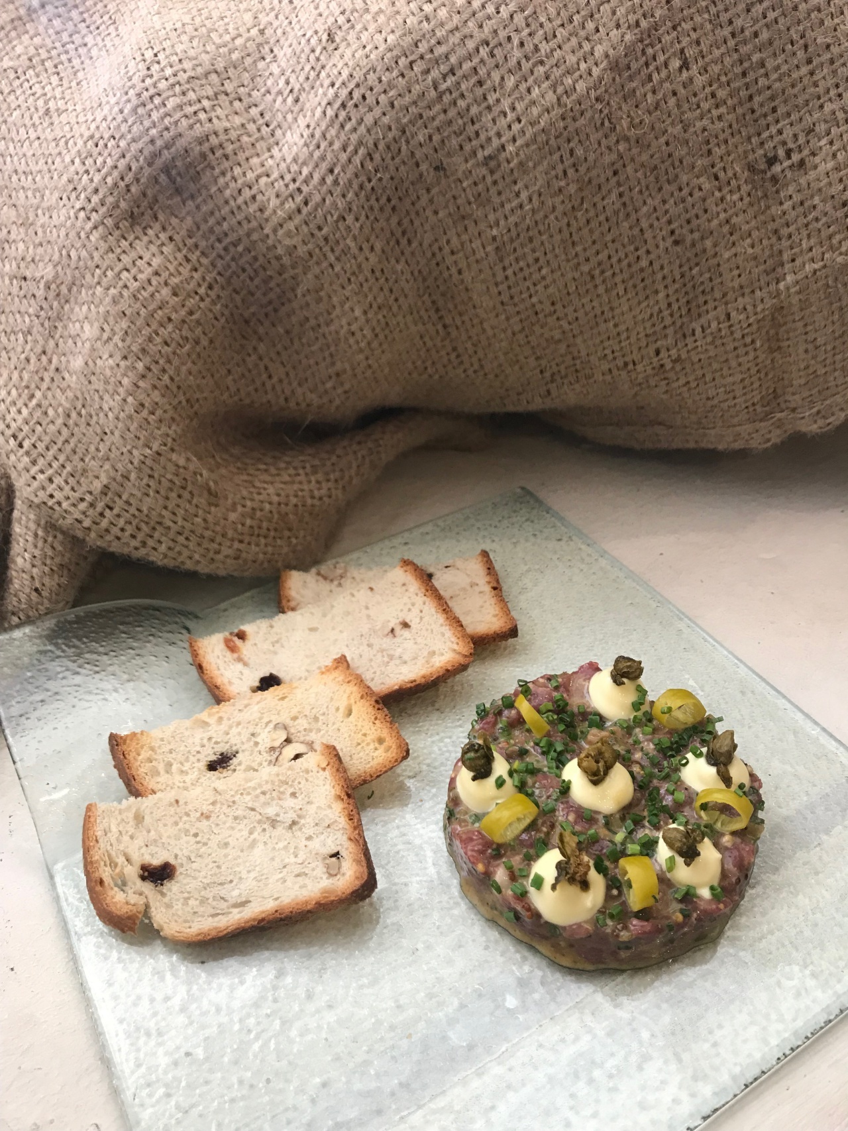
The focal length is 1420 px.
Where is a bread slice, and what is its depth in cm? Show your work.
Position in the image: (265, 735)
Endpoints: (113, 760), (389, 715)
Apparent span = √((389 − 113)² + (760 − 715)²) = 280 px
Physical span ≈ 9.0 cm
Depth = focal length × physical span ÷ apparent span = 1420 × 9.0 ÷ 280 = 45.6 cm
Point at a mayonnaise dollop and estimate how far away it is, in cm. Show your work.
Position in the image: (564, 894)
Endpoints: (530, 874), (596, 910)
Apparent span = √((596 − 530)² + (910 − 874)²) = 75 px
Physical span ≈ 2.0 cm
Depth = focal length × physical span ÷ apparent span = 1420 × 2.0 ÷ 75 = 37.9 cm
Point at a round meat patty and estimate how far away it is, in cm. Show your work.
Position in the image: (603, 819)
Endpoints: (462, 749), (745, 887)
Apparent span = √((745 − 462)² + (887 − 749)²) = 315 px
Physical span ≈ 9.0 cm
Depth = focal length × physical span ÷ apparent span = 1420 × 9.0 ÷ 315 = 40.6 cm
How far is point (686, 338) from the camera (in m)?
0.511
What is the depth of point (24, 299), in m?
0.475
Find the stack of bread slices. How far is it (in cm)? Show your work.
Position in the image: (283, 751)
Endpoints: (116, 927), (483, 551)
Apparent span = √((483 − 116)² + (927 − 551)²) = 525 px
Physical span ≈ 16.7 cm
Depth = focal length × physical span ÷ apparent span = 1420 × 16.7 ÷ 525 = 45.2 cm
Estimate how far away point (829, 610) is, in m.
0.513
